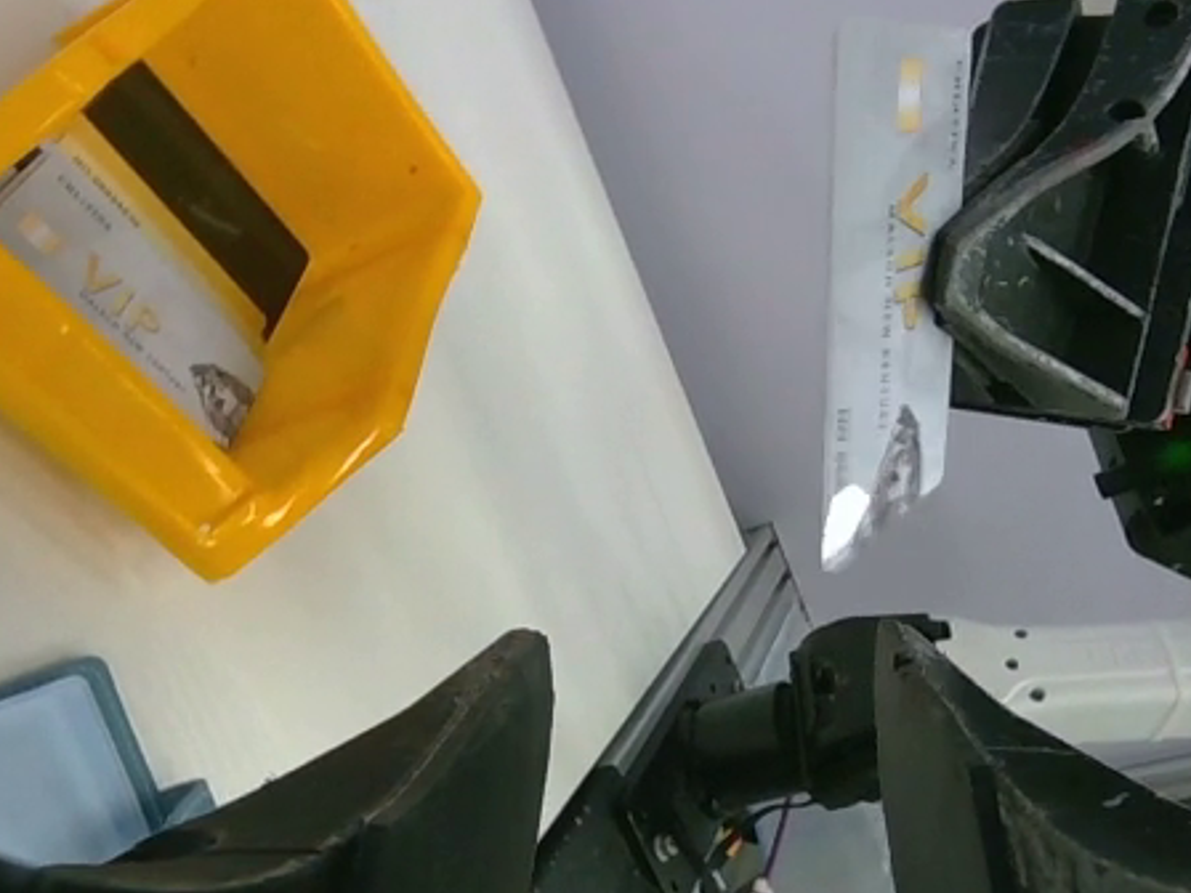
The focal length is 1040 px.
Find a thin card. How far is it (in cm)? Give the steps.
Location: (905, 75)
Edge pixels: (890, 518), (903, 24)
Apparent size = sqrt((903 - 890)^2 + (518 - 24)^2) = 494 px
True size ≈ 8.1 cm
Depth = focal length * true size / apparent size = 1040 * 8.1 / 494 = 17.1 cm
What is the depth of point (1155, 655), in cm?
52.7
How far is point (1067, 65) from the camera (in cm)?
24.5
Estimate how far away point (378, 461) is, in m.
0.417
